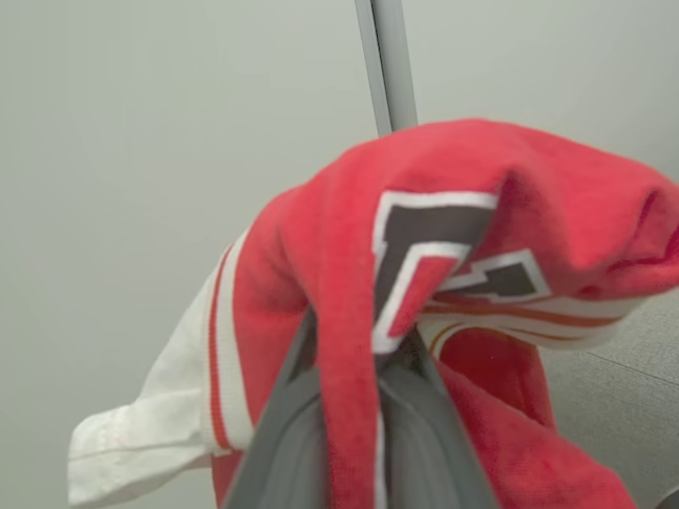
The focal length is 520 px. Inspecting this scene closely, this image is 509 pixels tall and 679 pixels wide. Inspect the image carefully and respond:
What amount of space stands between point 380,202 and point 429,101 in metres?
0.744

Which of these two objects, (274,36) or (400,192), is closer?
(400,192)

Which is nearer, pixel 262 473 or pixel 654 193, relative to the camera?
pixel 262 473

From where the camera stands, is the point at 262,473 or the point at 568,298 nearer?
the point at 262,473

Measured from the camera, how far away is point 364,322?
0.073 metres

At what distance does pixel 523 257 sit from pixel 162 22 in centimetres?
58.2

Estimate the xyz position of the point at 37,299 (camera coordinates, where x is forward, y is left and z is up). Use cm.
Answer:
(54.6, 31.3, -4.7)

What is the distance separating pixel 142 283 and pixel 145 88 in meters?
0.216

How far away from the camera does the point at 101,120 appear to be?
0.547 m

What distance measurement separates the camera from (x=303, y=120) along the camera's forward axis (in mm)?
672

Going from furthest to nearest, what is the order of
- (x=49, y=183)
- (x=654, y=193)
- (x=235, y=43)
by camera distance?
(x=235, y=43)
(x=49, y=183)
(x=654, y=193)

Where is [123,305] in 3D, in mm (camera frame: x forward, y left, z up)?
(593, 243, -59)

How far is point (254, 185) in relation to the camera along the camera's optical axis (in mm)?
653

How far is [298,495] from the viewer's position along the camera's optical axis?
0.196 feet

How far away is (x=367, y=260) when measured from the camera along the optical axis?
75mm

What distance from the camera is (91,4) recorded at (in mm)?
522

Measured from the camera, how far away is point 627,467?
1.463 feet

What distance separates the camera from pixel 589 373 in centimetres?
48.1

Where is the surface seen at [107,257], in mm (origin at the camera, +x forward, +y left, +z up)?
(574, 252, -4)

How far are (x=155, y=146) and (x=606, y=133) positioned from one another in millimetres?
892

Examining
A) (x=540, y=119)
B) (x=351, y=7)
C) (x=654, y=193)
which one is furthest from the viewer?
(x=540, y=119)

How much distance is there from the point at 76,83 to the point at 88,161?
0.253 ft

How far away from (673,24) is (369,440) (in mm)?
1378
